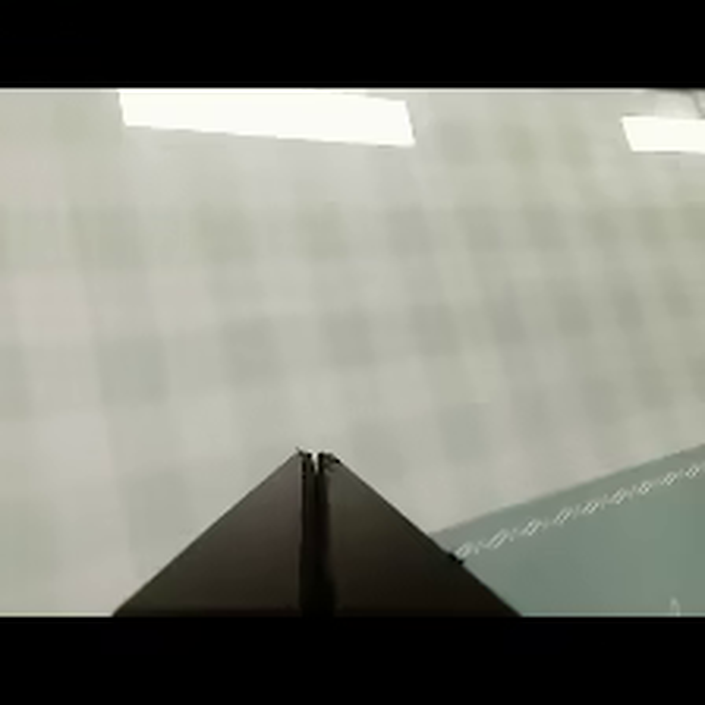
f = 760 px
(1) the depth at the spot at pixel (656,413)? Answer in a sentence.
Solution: Looking through the camera, the spot at pixel (656,413) is about 25.5 in away.
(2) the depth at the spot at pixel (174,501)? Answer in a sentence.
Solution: Looking through the camera, the spot at pixel (174,501) is about 16.8 in away.
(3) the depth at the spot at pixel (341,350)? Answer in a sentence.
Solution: Looking through the camera, the spot at pixel (341,350) is about 20.0 in away.
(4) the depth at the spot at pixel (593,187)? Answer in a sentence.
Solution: Looking through the camera, the spot at pixel (593,187) is about 27.0 in away.
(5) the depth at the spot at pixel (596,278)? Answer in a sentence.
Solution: Looking through the camera, the spot at pixel (596,278) is about 25.9 in away.
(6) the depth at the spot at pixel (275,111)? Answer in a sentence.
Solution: Looking through the camera, the spot at pixel (275,111) is about 20.7 in away.
